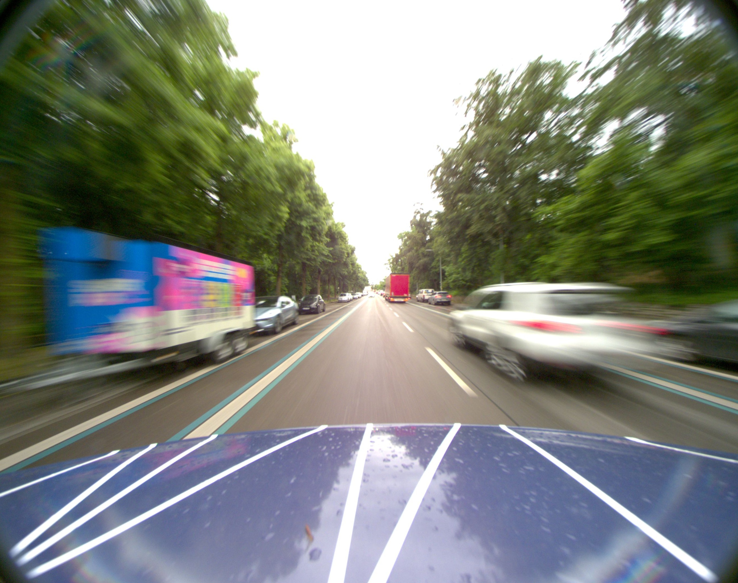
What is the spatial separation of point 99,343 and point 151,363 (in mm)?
939

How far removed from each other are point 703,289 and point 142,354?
18780 mm

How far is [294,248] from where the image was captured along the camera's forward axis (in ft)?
67.5

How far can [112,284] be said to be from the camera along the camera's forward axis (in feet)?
14.7

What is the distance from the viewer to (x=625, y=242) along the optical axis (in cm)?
1127

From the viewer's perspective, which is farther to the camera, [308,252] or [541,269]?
[308,252]

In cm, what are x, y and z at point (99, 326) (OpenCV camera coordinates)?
(-470, 56, 450)

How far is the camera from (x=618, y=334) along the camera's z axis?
2816mm

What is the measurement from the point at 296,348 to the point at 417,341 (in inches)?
154

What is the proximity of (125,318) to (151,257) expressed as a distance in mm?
1129

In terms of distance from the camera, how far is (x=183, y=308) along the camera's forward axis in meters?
5.19

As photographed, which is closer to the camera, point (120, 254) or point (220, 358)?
point (120, 254)

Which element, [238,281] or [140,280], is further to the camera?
[238,281]

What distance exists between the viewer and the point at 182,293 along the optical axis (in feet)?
16.9

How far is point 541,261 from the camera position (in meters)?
16.7

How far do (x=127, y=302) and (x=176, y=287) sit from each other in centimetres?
75

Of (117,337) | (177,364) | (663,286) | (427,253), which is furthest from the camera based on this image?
(427,253)

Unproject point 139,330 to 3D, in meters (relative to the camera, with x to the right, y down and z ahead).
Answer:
(-4.01, 0.63, 4.50)

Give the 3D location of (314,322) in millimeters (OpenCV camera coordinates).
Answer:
(-3285, 1611, 15099)

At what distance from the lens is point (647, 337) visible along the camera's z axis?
2.73 metres

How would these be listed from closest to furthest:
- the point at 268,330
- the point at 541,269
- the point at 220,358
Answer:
the point at 220,358 < the point at 268,330 < the point at 541,269

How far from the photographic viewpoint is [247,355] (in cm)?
732

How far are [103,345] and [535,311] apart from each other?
7.16 metres
